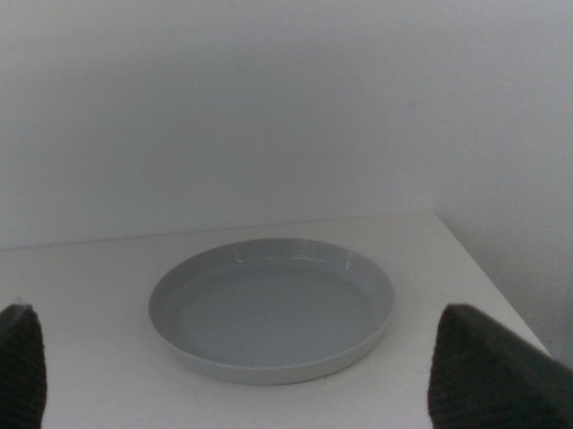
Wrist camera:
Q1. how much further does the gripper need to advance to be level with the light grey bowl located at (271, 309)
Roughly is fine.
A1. 34 centimeters

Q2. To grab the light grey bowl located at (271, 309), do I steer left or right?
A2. Right

